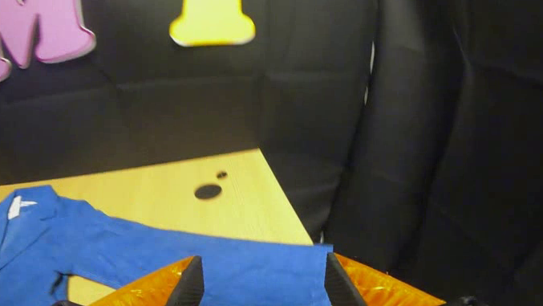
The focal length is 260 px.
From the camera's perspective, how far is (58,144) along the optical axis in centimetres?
46.9

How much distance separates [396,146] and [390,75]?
8.07 inches

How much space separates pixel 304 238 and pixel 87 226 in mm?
383

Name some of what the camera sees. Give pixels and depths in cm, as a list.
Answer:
- bench (193, 210): 43.7 cm

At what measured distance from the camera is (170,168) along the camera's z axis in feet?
1.917

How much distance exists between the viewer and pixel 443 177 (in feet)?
1.603

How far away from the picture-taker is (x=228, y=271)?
30.9cm

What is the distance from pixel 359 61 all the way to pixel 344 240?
2.153 feet

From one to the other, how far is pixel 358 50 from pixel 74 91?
691 mm

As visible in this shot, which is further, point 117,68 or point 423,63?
point 423,63

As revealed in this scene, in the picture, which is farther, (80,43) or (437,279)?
(437,279)

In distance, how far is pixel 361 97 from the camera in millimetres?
676

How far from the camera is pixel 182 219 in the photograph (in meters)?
0.411

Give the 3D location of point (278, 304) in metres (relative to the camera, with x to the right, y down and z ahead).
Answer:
(0.011, 0.205, 0.258)

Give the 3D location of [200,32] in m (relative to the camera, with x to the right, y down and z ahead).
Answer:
(-0.140, -0.277, 0.454)

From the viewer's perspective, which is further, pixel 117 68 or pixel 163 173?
pixel 163 173

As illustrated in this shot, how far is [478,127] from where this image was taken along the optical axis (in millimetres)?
381

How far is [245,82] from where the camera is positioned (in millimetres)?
551
